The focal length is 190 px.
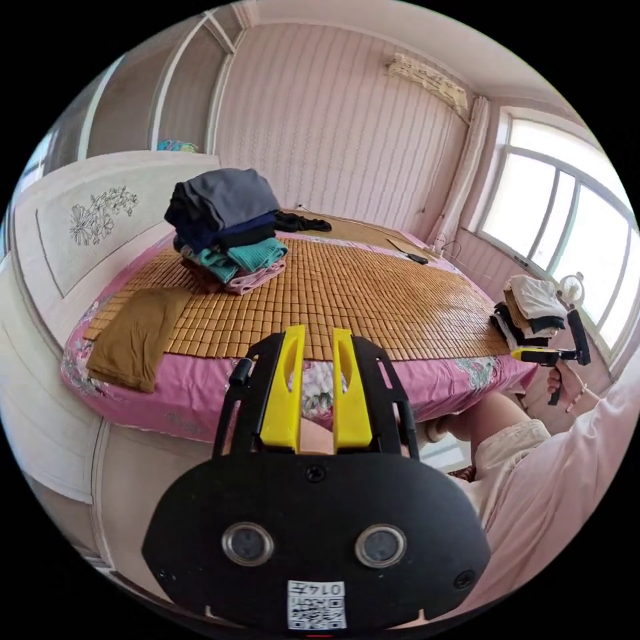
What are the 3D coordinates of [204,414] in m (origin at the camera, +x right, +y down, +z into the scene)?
(-0.251, 0.186, 0.325)

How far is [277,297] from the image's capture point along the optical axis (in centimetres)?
58.6

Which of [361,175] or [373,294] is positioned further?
[361,175]

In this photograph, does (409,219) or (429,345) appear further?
(409,219)

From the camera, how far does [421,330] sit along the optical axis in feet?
1.994

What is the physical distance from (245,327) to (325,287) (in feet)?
1.143

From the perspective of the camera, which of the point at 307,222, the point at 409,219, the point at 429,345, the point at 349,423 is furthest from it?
the point at 409,219

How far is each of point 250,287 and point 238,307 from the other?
9.6 centimetres

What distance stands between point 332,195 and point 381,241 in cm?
88.5

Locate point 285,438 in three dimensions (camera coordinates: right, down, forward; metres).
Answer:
(-0.013, 0.041, 0.060)

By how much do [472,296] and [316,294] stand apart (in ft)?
3.658

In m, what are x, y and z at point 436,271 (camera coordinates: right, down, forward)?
(0.825, -0.396, 1.180)

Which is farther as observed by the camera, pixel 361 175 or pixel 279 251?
pixel 361 175

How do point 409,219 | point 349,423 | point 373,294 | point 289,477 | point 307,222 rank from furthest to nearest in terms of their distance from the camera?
point 409,219 → point 307,222 → point 373,294 → point 349,423 → point 289,477

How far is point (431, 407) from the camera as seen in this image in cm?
47.4

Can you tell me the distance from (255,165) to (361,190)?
46.77 inches

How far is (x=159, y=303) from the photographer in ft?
1.435

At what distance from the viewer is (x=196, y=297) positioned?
508mm

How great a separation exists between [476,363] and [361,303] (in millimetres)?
491

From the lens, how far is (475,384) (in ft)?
1.628

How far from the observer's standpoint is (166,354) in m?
0.352

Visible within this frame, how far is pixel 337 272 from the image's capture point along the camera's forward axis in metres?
0.812

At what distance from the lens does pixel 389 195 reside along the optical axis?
180.2cm
